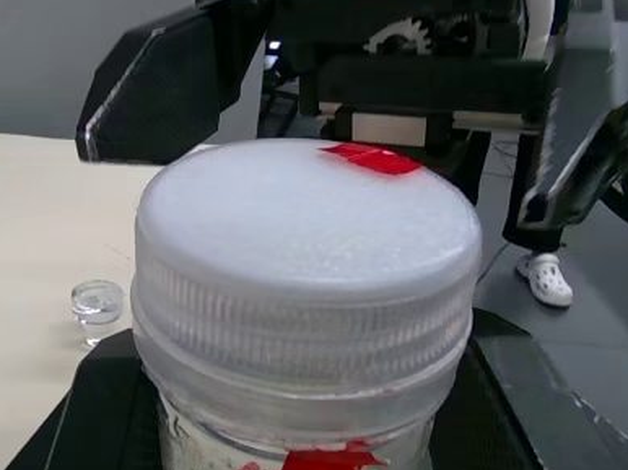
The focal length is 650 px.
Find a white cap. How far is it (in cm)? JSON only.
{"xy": [305, 278], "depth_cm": 5.6}
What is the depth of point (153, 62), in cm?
12.0
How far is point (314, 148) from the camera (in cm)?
7.8
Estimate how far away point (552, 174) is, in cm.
8.3
